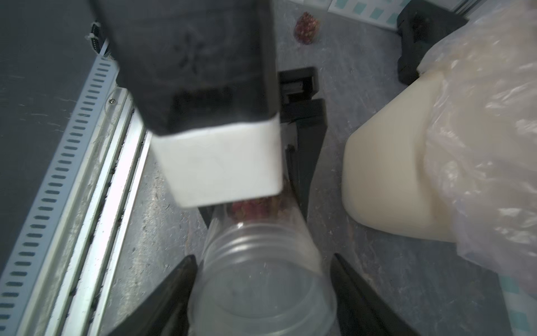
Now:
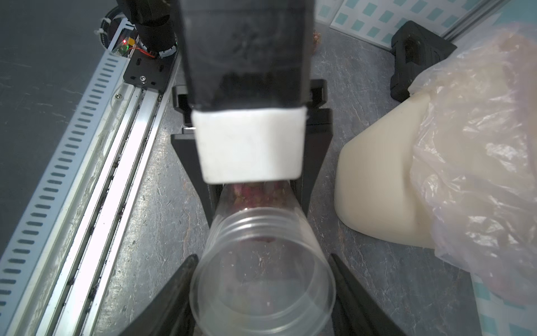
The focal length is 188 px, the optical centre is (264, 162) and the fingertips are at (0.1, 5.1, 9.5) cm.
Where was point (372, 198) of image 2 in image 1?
[383, 190]
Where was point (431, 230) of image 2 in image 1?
[452, 224]
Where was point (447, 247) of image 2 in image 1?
[472, 245]
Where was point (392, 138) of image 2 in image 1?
[402, 123]
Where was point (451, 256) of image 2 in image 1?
[477, 255]
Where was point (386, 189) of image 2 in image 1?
[397, 180]
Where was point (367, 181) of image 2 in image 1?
[376, 173]
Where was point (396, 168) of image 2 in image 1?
[408, 156]
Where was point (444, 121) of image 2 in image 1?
[462, 98]
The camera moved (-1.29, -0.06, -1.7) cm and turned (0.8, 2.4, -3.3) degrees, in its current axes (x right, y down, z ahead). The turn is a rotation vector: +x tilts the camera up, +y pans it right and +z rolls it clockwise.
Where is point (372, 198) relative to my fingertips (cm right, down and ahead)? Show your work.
Match in image 1: (383, 190)
Lens distortion: small
Without the rotation = (383, 190) rotated by (-0.8, -2.4, 3.3) degrees = (371, 198)
Shift in x = 371 − 372 = -1 px, too small to triangulate
Depth ≈ 27.6 cm
Right of the camera ≈ 16.0 cm
Down from the camera ≈ 4.8 cm
Offset = (right, down, depth) − fingertips = (16.0, 4.8, 27.6) − (0.1, 5.1, 9.5) = (15.9, -0.3, 18.1) cm
Between the fingers? no
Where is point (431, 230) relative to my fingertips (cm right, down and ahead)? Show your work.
Match in image 1: (452, 224)
Lens distortion: small
Without the rotation = (452, 224) rotated by (-0.8, -2.4, 3.3) degrees = (434, 235)
Shift in y = 235 − 230 = 5 px, too small to triangulate
Depth ≈ 16.6 cm
Right of the camera ≈ 14.9 cm
Down from the camera ≈ 5.6 cm
Offset = (right, down, depth) − fingertips = (14.9, 5.6, 16.6) − (0.1, 5.1, 9.5) = (14.8, 0.5, 7.1) cm
Between the fingers? no
